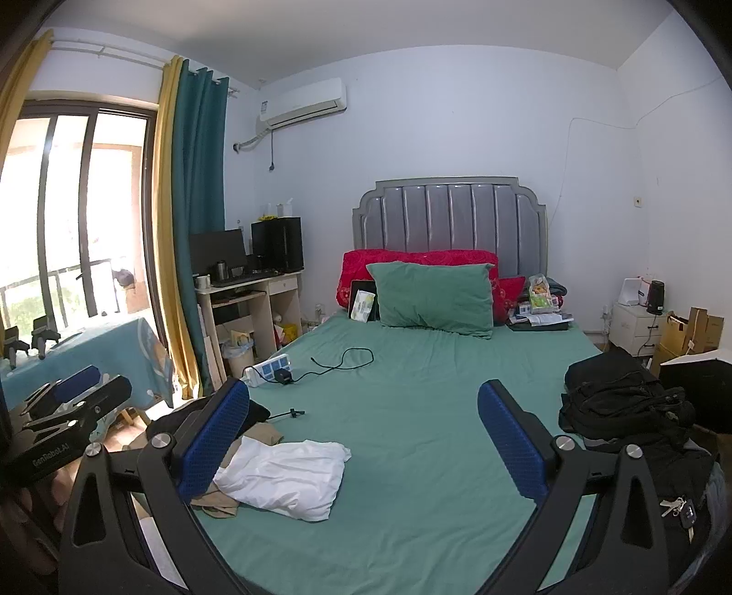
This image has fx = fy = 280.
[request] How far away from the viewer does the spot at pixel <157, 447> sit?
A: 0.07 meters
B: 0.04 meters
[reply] A
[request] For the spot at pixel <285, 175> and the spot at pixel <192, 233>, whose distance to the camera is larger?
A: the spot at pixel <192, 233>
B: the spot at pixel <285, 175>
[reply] B
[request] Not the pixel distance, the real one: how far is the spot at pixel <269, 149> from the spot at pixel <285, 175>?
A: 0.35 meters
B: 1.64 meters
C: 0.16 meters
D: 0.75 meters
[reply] A
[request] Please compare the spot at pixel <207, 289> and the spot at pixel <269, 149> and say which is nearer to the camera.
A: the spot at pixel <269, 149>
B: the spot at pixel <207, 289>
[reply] B
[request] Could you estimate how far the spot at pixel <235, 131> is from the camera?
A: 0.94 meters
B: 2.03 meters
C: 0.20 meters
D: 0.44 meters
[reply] B
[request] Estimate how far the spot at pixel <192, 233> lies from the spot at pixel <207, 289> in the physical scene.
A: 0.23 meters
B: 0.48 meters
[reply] B
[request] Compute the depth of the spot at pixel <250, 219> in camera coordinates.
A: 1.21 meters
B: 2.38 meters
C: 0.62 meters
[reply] B
